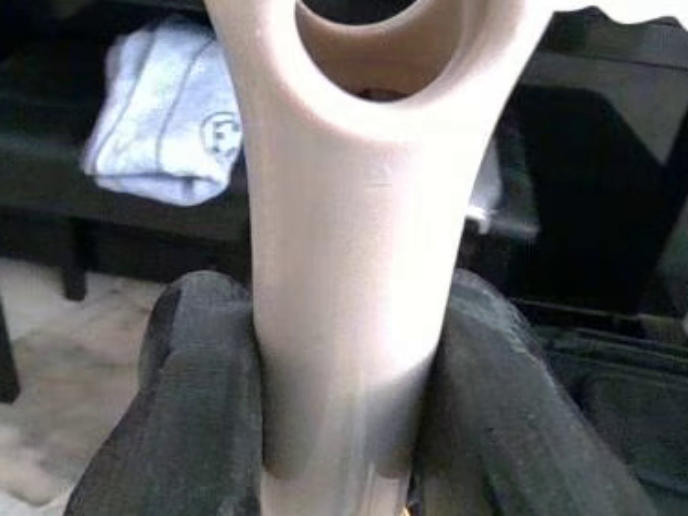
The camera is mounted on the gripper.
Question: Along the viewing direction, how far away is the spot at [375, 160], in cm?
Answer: 6.3 centimeters

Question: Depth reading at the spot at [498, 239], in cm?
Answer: 76.5 centimeters

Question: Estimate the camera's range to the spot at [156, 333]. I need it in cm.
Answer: 8.2 centimeters

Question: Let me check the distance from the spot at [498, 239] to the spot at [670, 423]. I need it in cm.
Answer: 33.8 centimeters

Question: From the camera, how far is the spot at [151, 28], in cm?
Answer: 81.4 centimeters

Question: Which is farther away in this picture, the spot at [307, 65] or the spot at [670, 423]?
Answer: the spot at [670, 423]

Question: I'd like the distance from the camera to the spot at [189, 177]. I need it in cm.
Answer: 74.1 centimeters

